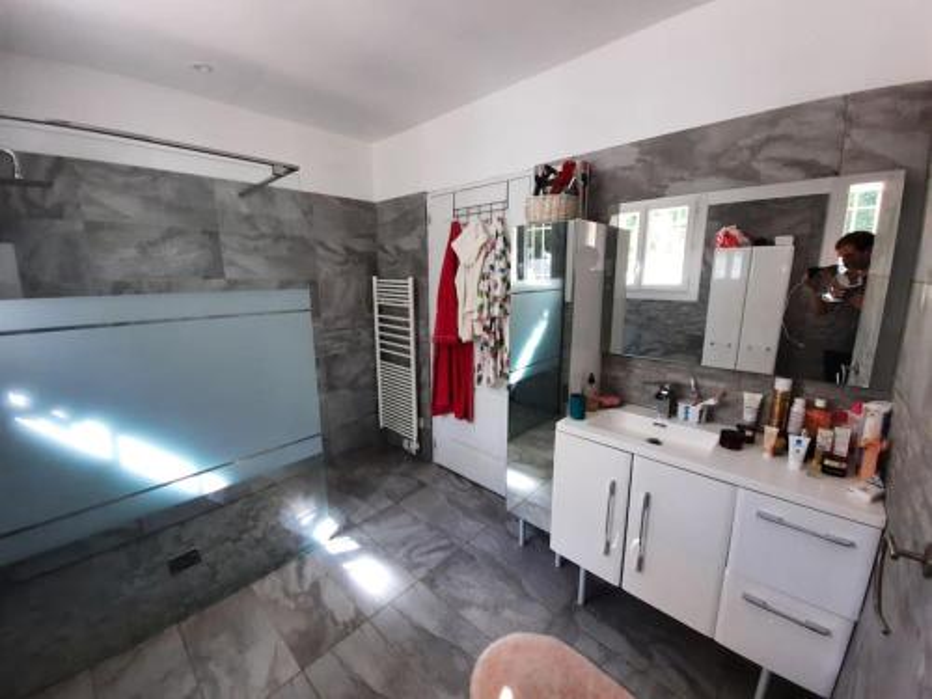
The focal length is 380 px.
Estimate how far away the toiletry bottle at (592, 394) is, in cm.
185.4
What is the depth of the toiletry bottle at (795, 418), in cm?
135.4
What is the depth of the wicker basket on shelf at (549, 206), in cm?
174.2
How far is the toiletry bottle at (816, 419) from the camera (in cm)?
134.6
